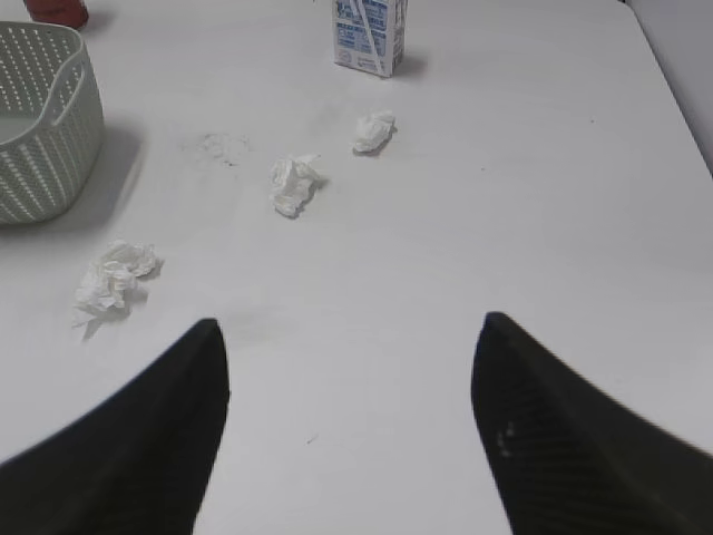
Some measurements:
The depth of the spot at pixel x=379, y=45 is 50 centimetres.
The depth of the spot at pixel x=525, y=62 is 54 centimetres.
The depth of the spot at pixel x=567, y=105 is 50 centimetres.
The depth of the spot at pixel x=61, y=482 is 7 centimetres.
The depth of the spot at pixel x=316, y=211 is 42 centimetres.
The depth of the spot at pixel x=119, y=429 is 8 centimetres.
